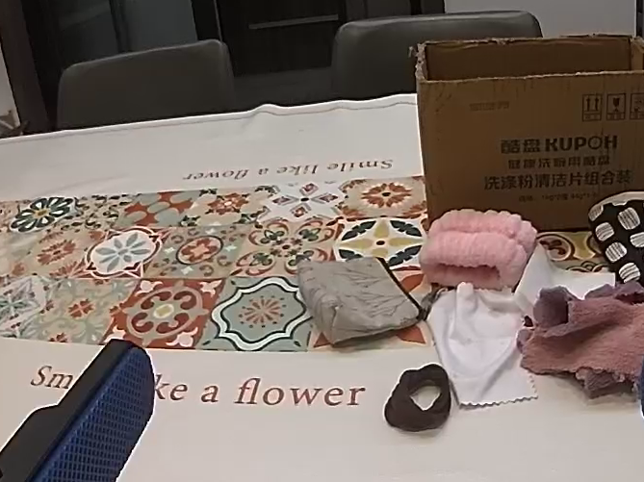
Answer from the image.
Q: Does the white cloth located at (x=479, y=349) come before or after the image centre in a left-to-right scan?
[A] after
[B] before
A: [A] after
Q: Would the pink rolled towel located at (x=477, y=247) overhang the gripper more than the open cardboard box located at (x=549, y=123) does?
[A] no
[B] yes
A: [A] no
